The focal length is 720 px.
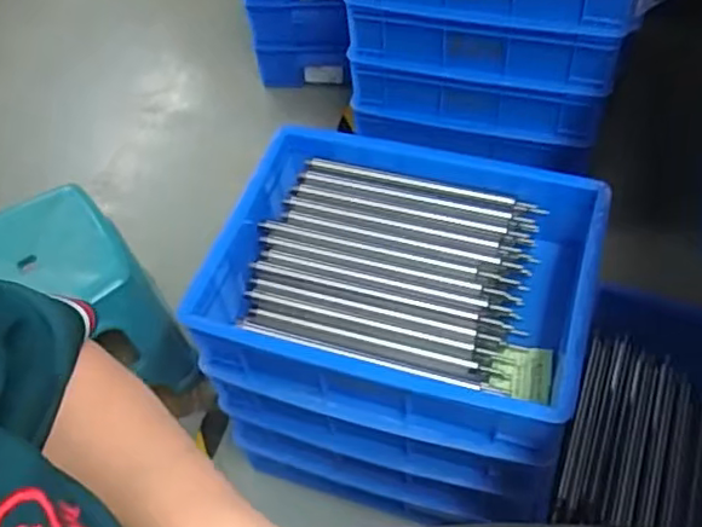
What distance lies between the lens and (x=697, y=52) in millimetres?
1328

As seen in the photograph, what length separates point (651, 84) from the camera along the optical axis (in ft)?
4.477

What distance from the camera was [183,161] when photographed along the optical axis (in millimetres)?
1474

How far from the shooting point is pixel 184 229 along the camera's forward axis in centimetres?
136.9

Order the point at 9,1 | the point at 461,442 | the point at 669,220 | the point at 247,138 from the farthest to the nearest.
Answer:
the point at 9,1 → the point at 247,138 → the point at 669,220 → the point at 461,442

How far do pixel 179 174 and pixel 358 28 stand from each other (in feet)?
1.799

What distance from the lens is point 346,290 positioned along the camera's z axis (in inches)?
30.85

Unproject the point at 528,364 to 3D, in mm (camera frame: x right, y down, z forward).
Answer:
(195, 111, 793)

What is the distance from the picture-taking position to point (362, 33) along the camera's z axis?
1088 mm

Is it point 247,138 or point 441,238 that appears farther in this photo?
point 247,138

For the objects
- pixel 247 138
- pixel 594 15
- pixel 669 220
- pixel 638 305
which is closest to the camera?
pixel 594 15

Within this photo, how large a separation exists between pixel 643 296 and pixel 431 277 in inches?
17.52

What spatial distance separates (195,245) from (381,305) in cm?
67.8

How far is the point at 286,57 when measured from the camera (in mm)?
1476

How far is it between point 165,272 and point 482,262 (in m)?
0.747

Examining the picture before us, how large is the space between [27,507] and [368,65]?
1.017 metres

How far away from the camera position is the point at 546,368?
79.0cm

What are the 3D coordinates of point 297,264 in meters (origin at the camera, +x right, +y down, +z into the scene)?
(-0.060, 0.001, 0.807)

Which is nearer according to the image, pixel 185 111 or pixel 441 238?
pixel 441 238

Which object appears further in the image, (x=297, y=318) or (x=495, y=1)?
(x=495, y=1)

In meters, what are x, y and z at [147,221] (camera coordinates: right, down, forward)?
(-0.387, -0.079, 1.371)

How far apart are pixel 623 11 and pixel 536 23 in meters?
0.110

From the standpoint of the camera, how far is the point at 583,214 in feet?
2.682
